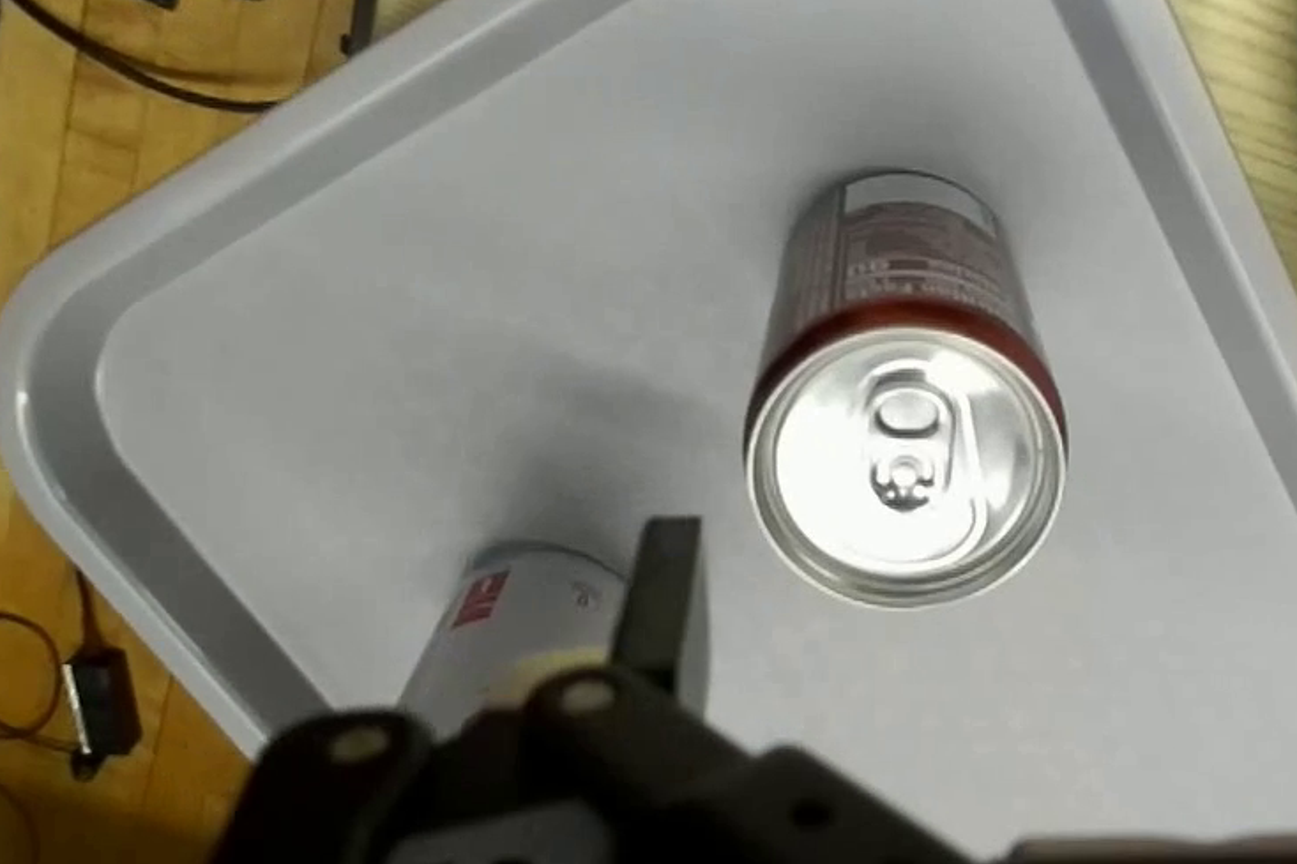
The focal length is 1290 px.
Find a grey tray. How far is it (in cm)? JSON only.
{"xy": [387, 352], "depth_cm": 32.9}
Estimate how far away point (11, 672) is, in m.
1.297
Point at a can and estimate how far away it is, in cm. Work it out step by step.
Position in the image: (907, 417)
Edge pixels: (755, 389), (1055, 389)
Span in pixels = 1055 - 755 = 300 px
True span: about 5.0 cm
Depth = focal length * true span / span in pixels = 1290 * 5.0 / 300 = 21.5 cm
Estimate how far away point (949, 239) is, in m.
0.253
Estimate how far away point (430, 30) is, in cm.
28.1
